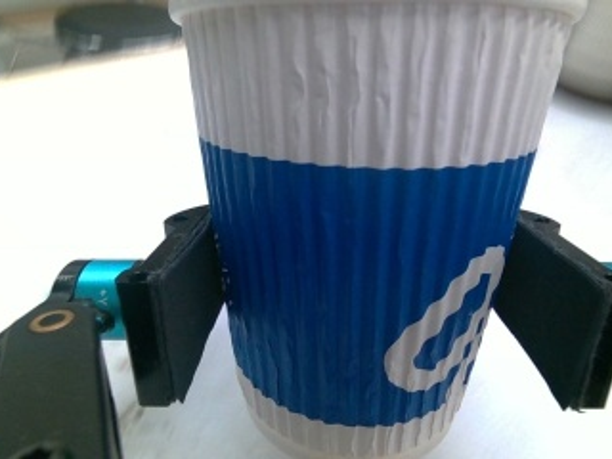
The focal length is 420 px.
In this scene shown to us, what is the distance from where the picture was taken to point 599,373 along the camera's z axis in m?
0.068

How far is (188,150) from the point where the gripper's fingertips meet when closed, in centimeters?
14.9

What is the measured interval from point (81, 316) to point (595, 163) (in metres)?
0.295

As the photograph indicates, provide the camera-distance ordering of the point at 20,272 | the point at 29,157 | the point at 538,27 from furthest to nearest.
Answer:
the point at 29,157
the point at 20,272
the point at 538,27

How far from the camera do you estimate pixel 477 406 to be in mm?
132

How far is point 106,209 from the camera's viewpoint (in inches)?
7.41

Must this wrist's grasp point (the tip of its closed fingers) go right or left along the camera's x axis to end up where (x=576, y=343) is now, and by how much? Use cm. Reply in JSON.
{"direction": "right", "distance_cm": 3.4}

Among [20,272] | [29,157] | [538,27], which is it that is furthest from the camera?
[29,157]

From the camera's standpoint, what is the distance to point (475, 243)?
69 mm

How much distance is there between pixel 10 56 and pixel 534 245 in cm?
221.8

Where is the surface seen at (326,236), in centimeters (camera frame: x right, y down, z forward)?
(0.3, 0.1, 6.5)

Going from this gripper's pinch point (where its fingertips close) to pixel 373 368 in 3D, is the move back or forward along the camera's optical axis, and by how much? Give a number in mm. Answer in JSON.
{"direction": "back", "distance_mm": 38}

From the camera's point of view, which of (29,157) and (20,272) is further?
(29,157)

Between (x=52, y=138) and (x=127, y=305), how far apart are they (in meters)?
0.201

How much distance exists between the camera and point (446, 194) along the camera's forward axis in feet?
0.204

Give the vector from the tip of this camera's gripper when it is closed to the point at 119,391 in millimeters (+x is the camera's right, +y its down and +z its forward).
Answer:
(-66, 39, 7)

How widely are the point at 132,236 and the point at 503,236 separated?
14.9 cm

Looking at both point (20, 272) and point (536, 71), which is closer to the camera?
point (536, 71)

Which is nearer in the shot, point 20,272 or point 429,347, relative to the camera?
point 429,347

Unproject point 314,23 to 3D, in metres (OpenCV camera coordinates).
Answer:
(0.001, -0.026, 0.053)

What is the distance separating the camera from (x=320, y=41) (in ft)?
0.175

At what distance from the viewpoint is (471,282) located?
0.073 metres

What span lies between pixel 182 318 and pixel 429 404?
5.2 cm

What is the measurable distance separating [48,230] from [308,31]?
0.165 m

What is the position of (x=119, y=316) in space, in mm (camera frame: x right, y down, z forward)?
(-34, 16, 77)

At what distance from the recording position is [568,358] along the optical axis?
2.84 inches

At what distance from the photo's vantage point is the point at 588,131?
289mm
